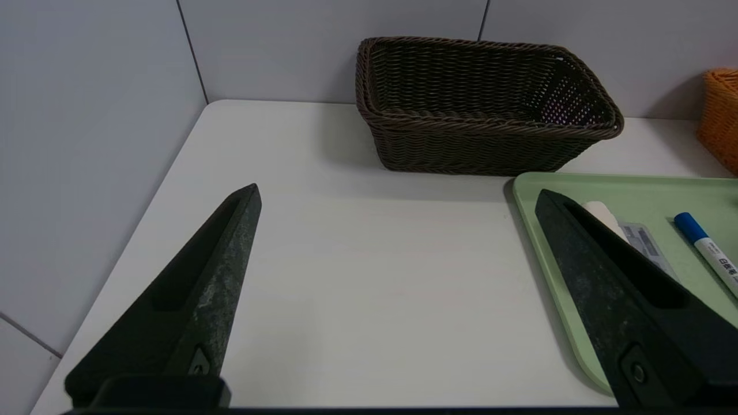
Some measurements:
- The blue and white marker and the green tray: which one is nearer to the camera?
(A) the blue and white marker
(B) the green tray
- (A)
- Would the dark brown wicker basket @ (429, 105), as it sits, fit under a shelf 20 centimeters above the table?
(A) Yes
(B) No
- (A)
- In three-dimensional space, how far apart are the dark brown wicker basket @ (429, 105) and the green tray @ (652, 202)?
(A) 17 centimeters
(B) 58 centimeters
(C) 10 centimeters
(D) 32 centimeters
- (D)
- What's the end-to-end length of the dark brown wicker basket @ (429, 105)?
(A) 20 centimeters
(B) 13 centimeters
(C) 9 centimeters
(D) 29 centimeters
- (D)
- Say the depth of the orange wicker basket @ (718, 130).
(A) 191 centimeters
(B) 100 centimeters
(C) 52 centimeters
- (C)
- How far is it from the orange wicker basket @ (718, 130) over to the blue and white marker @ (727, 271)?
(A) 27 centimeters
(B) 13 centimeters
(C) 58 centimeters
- (A)
